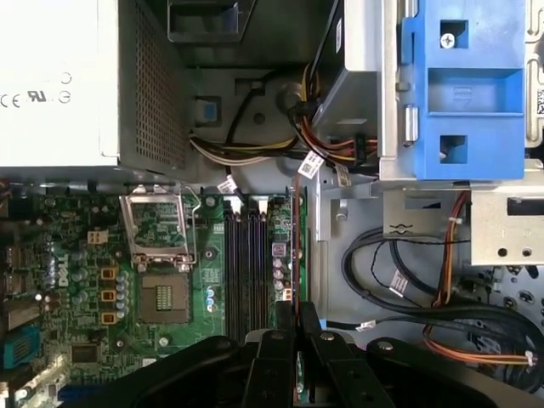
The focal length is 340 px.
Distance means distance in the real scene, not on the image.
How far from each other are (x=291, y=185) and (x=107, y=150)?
6.86 inches

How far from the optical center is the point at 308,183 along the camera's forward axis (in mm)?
287

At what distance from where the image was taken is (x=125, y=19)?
140mm

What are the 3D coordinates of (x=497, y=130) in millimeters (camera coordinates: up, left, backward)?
(29, -85, -125)

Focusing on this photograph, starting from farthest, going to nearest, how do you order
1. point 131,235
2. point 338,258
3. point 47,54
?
point 338,258, point 131,235, point 47,54

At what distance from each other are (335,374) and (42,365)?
0.967 feet

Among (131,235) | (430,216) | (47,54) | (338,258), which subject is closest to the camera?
(47,54)

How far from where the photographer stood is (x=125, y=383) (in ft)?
0.273

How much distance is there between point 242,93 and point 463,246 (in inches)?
9.32

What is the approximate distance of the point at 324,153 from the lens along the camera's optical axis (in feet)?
0.809

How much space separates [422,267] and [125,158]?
25.6 centimetres

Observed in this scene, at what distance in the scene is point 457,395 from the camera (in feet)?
0.273

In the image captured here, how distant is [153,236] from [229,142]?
0.327ft

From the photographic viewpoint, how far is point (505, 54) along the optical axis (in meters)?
0.125

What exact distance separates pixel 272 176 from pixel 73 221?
16.9cm

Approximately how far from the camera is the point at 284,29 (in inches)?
7.94

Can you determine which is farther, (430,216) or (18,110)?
(430,216)

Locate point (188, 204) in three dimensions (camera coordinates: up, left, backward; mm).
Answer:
(3, 69, -276)

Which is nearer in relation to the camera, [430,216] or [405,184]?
[405,184]

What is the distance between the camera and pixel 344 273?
0.287 m

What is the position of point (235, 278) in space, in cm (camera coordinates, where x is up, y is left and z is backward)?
(-5.7, 3.1, -27.3)

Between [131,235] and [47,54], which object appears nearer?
[47,54]

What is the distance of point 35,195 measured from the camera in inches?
10.79
